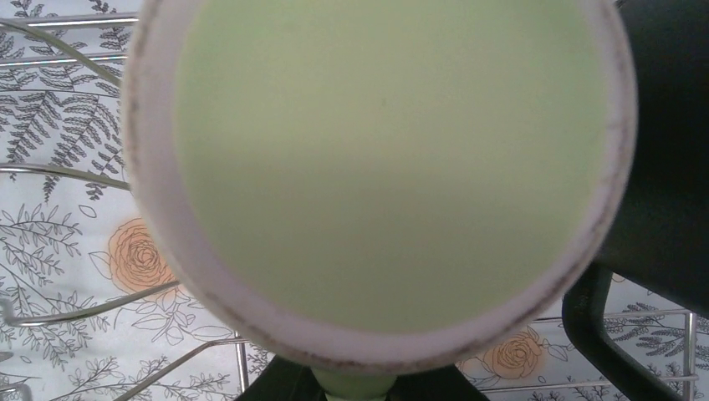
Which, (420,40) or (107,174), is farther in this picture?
(107,174)

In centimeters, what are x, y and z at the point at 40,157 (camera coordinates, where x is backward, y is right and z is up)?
(-16.8, -14.9, 2.2)

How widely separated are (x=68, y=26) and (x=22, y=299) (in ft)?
0.44

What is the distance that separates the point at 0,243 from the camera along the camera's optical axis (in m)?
0.17

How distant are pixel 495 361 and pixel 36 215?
0.774 ft

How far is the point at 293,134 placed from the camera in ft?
0.17

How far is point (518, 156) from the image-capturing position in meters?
0.05

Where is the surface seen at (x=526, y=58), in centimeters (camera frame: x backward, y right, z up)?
(-5.2, 2.5, 2.1)

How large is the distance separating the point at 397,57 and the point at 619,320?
0.634ft

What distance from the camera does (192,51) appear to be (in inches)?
2.03

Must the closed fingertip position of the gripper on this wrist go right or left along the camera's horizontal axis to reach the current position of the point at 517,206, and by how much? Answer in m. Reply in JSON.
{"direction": "right", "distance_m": 0.022}

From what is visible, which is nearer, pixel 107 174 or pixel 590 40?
pixel 590 40

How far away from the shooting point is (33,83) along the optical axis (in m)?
0.16

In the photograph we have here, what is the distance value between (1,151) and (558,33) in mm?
228

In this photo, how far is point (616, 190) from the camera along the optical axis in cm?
5.3

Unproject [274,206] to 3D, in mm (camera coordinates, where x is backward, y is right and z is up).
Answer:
(-52, -12, 0)

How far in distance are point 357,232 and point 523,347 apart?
0.17 m

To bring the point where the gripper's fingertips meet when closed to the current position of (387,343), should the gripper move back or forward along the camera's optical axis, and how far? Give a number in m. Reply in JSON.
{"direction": "back", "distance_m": 0.045}

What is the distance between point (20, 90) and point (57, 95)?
0.055 ft

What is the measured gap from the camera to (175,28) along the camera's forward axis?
0.167 ft

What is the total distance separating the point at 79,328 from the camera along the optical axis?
17.8 centimetres

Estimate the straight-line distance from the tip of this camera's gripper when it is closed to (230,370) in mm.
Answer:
118

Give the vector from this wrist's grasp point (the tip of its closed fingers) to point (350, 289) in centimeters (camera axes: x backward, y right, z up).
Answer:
(4.4, -0.3, 2.2)

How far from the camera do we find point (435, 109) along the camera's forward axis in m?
0.05

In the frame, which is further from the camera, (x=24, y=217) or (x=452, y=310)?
(x=24, y=217)
